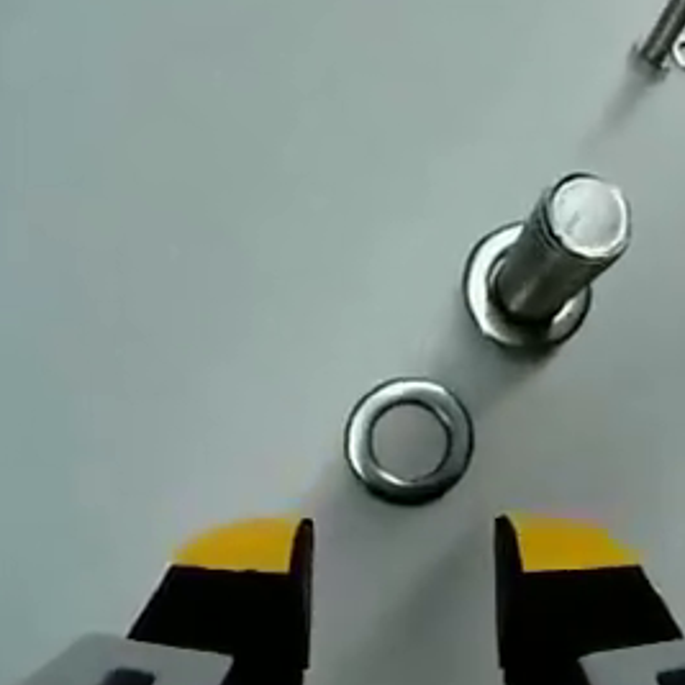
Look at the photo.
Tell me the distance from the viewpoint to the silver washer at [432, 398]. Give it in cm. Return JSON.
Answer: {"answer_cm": 15.2}
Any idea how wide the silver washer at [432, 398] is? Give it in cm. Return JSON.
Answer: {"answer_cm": 3.6}
